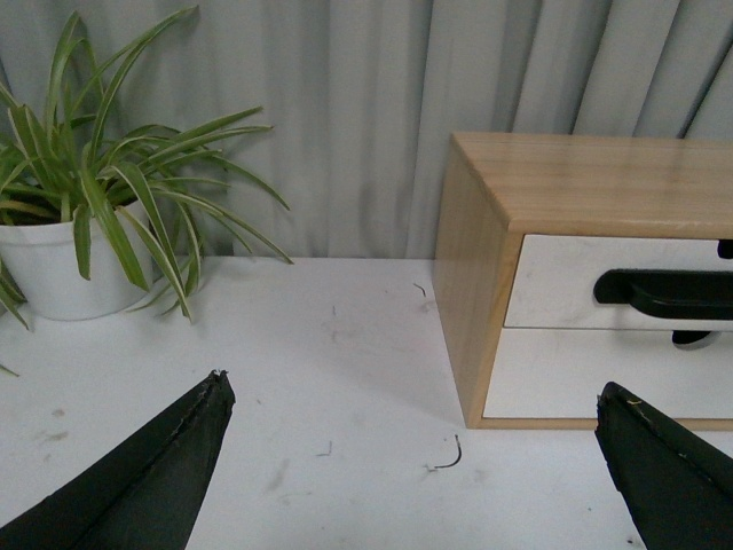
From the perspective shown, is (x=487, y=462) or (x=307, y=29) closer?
(x=487, y=462)

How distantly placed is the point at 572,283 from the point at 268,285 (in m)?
0.409

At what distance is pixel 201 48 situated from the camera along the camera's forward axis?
54.0 centimetres

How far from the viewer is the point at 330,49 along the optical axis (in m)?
0.526

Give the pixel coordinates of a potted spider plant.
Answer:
(70,229)

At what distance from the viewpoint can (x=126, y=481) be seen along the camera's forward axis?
6.8 cm

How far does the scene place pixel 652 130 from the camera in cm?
57.8

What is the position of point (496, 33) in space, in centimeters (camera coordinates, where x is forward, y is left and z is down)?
(51.8, -14.9, -28.3)

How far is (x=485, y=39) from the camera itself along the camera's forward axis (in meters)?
0.520

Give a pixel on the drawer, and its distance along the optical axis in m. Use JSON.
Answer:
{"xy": [550, 281], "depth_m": 0.336}

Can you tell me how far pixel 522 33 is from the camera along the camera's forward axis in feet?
1.734

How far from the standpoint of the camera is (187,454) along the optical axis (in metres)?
0.081

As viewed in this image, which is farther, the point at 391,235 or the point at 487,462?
the point at 391,235

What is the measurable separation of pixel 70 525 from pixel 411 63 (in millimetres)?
571

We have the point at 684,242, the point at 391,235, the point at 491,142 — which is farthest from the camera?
the point at 391,235

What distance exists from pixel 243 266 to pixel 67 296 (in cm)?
22.8

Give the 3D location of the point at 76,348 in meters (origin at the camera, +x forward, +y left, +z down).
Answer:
(0.505, 0.323, 0.075)

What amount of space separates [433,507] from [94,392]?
0.344 m

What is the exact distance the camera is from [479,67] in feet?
1.761
